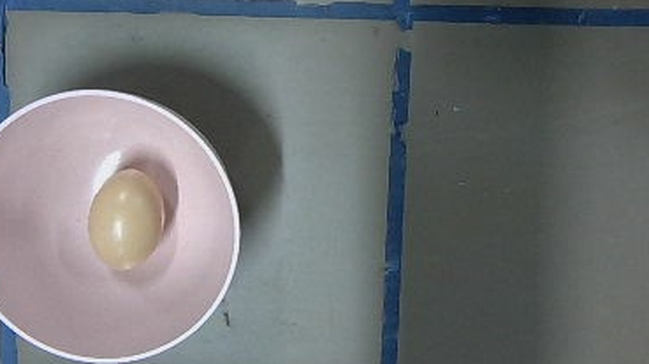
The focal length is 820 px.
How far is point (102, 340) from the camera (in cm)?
45.2
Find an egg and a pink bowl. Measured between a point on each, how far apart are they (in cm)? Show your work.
Egg: pixel (125, 215), depth ≈ 46.0 cm
Pink bowl: pixel (39, 169), depth ≈ 47.5 cm
Gap across the image ≈ 5.9 cm
Depth gap = 47.5 - 46.0 = 1.5 cm
Straight-line distance = √(gap across the image² + depth gap²) = √(5.9² + 1.5²) = 6.1 cm
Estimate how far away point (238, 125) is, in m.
0.49
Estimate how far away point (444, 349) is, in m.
0.51
